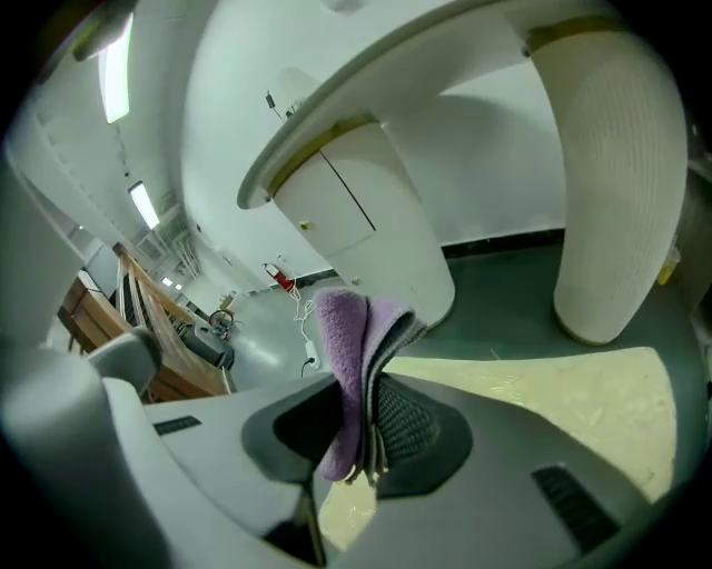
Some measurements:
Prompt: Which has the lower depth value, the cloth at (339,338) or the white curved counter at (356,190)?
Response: cloth

